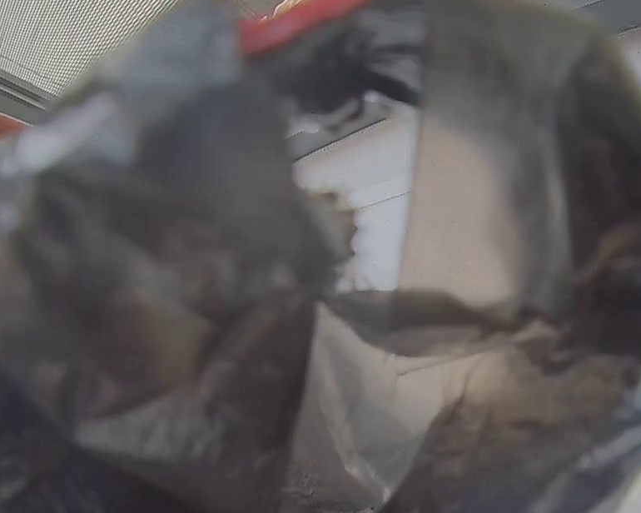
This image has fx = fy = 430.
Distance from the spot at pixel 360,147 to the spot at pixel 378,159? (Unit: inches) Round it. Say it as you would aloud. Two inches.
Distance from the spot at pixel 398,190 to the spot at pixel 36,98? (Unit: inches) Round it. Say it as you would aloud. Twenty-nine inches.
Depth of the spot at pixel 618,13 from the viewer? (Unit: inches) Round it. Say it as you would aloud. Fifteen inches.
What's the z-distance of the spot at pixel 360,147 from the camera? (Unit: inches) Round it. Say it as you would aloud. Twenty-six inches.
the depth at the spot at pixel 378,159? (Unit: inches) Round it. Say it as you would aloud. Twenty-four inches.
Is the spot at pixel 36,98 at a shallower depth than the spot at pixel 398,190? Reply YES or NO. NO.
